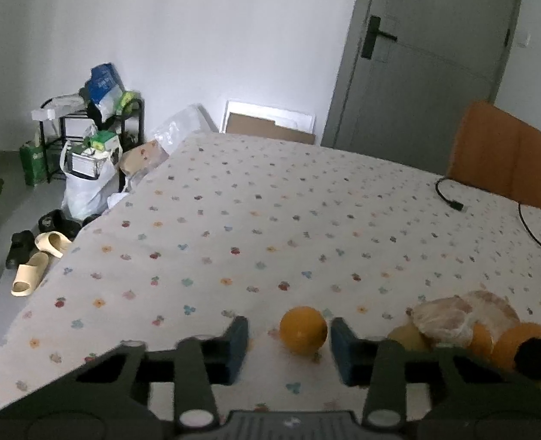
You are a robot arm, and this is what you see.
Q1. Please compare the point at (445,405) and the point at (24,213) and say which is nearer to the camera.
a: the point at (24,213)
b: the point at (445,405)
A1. b

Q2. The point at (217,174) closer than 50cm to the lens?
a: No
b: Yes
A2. b

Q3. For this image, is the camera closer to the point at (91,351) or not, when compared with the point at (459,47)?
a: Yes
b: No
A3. a

